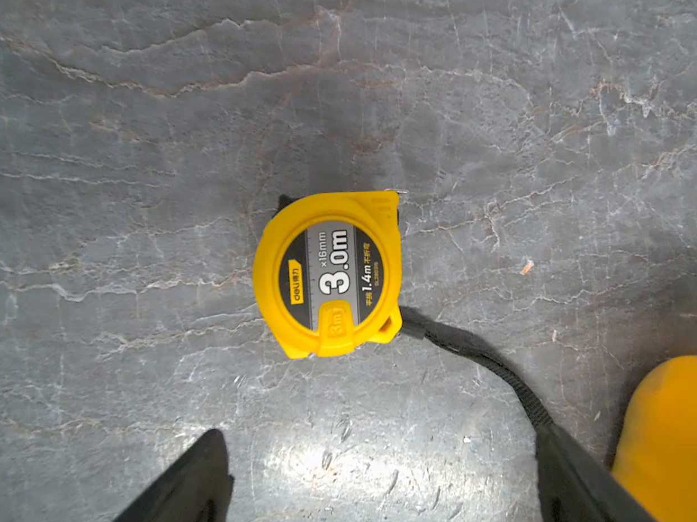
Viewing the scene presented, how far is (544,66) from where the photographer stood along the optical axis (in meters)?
0.179

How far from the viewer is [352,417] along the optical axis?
0.185 m

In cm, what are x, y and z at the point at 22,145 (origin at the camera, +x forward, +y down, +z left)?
(15.5, -4.2, 12.5)

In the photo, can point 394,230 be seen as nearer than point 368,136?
Yes

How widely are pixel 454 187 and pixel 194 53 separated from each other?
127 mm

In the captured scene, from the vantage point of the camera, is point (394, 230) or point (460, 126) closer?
point (394, 230)

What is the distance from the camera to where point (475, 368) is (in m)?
0.191

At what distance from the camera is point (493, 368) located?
186mm

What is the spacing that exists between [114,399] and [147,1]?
6.04 inches

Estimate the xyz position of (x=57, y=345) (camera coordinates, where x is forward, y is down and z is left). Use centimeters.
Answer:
(16.4, 3.1, 11.6)

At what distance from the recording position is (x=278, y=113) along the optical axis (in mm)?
166

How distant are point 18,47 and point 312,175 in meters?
0.118

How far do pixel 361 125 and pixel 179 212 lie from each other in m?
0.086

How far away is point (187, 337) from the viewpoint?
0.559 ft

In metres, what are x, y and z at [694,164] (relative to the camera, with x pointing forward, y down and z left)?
(0.197, -0.052, -0.198)

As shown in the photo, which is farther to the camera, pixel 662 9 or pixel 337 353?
pixel 662 9

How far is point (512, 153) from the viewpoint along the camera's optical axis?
0.596 feet

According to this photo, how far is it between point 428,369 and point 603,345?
10.3cm

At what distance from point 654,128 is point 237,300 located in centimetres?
23.4

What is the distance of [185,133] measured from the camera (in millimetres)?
162

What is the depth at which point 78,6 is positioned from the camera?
15.2 cm
